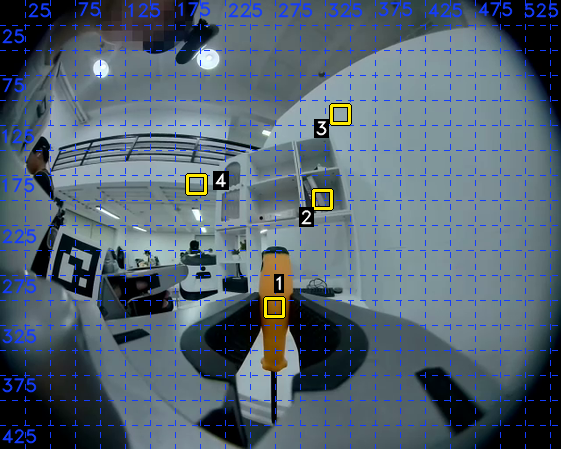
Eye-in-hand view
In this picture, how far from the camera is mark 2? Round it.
82 cm.
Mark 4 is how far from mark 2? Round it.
234 cm.
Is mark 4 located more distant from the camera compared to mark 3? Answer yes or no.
Yes.
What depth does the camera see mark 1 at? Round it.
10 cm.
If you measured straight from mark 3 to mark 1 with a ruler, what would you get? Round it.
165 cm.
